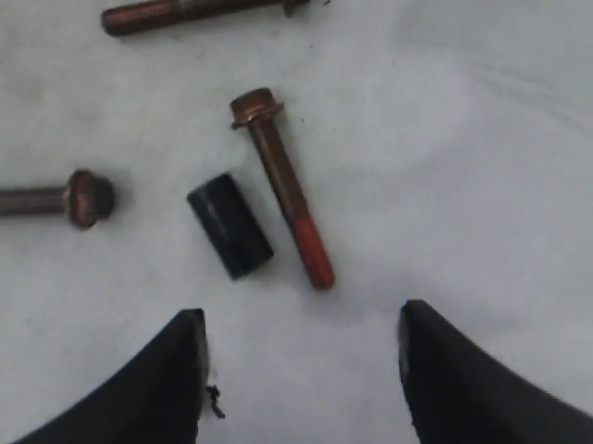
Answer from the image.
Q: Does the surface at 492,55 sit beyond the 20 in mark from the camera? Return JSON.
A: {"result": false}
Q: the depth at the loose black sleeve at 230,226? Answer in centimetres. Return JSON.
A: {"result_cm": 15.3}
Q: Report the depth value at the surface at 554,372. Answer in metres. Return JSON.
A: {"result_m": 0.179}
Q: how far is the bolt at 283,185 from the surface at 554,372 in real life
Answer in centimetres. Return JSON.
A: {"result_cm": 12.9}
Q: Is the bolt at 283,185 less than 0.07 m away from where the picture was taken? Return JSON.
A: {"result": false}
